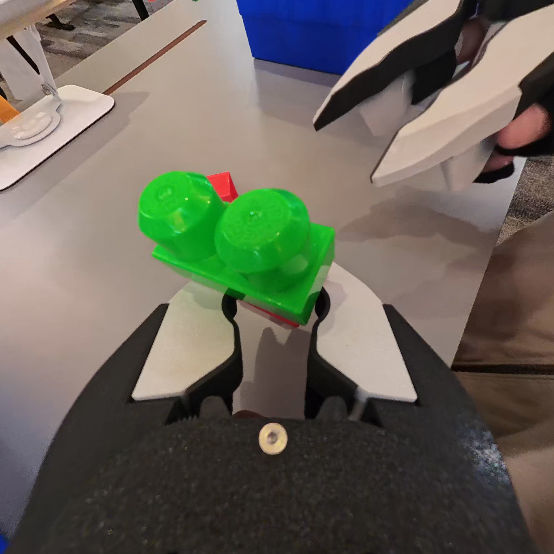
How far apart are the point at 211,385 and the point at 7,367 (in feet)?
0.86

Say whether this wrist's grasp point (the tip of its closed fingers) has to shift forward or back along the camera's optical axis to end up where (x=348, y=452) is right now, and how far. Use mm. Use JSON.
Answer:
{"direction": "back", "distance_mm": 96}

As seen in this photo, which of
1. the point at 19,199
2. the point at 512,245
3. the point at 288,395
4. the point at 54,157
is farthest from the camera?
the point at 54,157

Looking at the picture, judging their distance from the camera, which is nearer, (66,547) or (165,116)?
(66,547)

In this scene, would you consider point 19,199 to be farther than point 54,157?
No

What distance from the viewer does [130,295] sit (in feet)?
0.72

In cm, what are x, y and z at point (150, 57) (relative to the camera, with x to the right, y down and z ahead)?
(-23.6, -41.0, 43.4)

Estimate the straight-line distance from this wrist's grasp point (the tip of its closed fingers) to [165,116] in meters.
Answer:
0.34

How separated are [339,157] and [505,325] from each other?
0.733ft

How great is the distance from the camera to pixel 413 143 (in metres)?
0.10

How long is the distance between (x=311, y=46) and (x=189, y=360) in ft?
1.38

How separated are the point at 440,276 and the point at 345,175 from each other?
136 millimetres

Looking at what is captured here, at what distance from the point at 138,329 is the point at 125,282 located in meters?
0.18

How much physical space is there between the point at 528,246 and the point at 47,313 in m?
0.45

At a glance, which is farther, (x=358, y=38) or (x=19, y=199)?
(x=19, y=199)

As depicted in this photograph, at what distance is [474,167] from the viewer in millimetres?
126

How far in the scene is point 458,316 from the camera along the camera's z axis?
0.560ft

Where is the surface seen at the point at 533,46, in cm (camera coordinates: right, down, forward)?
(9.8, -8.8, 8.9)

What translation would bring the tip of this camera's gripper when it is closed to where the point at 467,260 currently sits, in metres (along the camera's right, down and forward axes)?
(0.155, -0.004, 0.045)

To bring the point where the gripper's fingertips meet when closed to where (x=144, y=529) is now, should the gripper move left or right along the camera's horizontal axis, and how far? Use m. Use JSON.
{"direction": "left", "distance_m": 0.021}

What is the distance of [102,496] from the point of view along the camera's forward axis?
41 millimetres

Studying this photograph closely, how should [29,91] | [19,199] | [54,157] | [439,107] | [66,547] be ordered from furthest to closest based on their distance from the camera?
[29,91] > [54,157] > [19,199] > [439,107] > [66,547]

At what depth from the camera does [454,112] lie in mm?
95

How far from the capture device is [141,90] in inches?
15.17

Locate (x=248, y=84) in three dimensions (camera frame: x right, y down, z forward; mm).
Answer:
(-42, -287, 347)

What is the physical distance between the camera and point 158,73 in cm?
40.5

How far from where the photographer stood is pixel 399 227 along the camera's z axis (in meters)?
0.21
